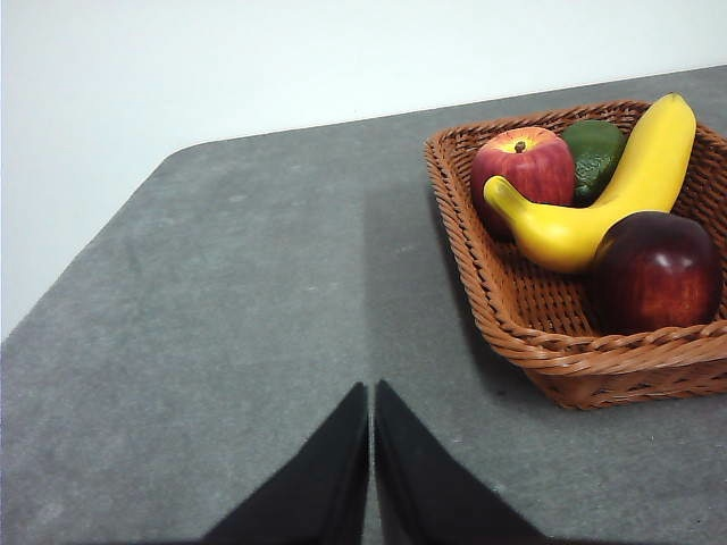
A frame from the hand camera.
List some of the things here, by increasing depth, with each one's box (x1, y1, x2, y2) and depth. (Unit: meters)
1. dark red apple: [587, 211, 724, 334]; 0.239 m
2. brown wicker basket: [425, 100, 727, 409]; 0.296 m
3. yellow banana: [483, 93, 696, 274]; 0.319 m
4. dark red apple: [470, 126, 575, 241]; 0.329 m
5. green avocado: [561, 119, 627, 207]; 0.367 m

